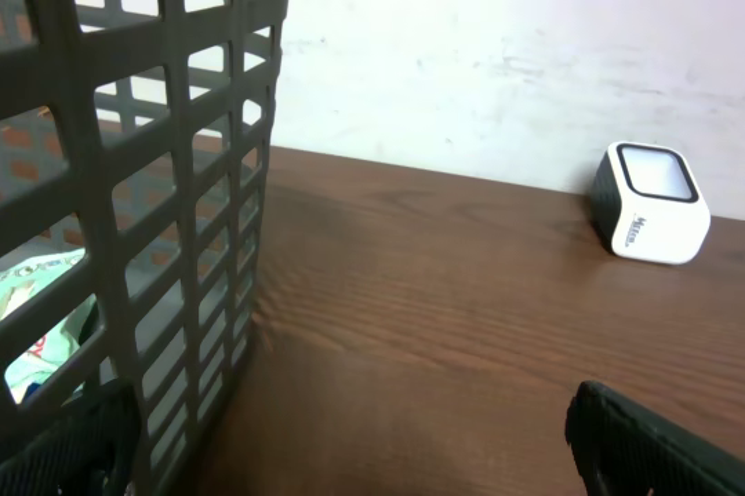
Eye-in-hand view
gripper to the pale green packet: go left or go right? Should be left.
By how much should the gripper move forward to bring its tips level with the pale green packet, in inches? Approximately 6.8 inches.
